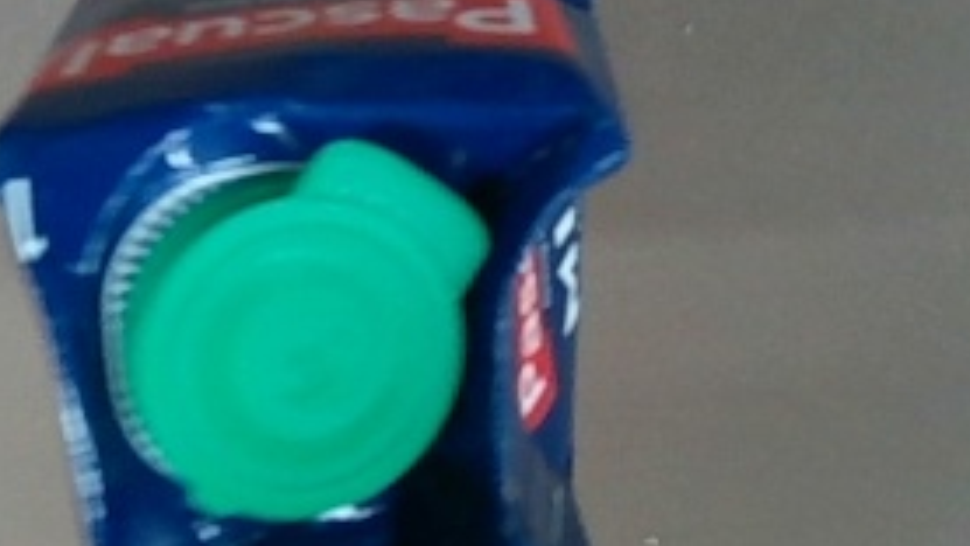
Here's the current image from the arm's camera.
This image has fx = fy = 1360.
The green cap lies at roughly 11.9 cm from the camera.
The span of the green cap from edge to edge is 3.0 cm.
